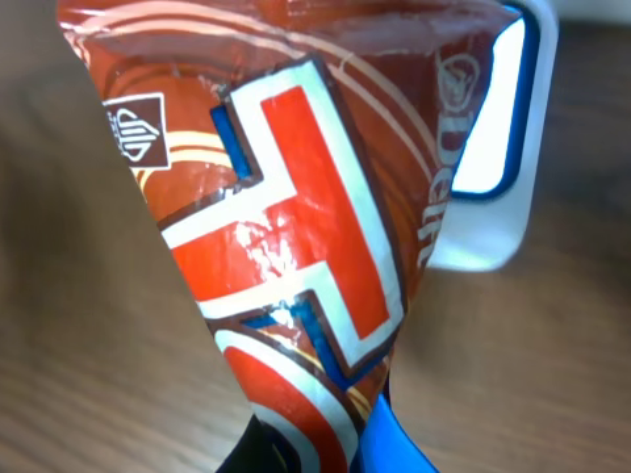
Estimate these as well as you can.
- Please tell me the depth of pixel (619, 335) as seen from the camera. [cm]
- 22.4 centimeters
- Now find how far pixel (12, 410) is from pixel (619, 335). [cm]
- 36.5 centimeters
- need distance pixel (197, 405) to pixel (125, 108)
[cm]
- 22.6 centimeters
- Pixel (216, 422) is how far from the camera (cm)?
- 25.0 centimeters
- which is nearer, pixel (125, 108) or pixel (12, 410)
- Pixel (125, 108)
